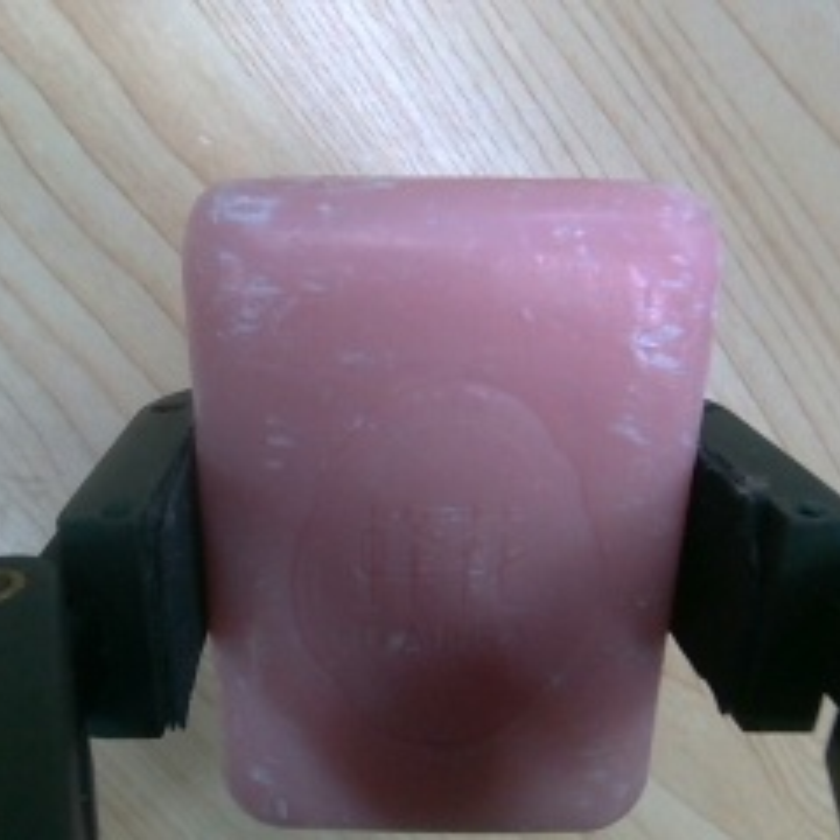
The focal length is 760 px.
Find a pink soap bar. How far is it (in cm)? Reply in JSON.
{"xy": [449, 327], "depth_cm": 6.7}
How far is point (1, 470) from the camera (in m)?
0.140
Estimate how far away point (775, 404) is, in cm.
15.1
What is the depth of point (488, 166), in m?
0.136
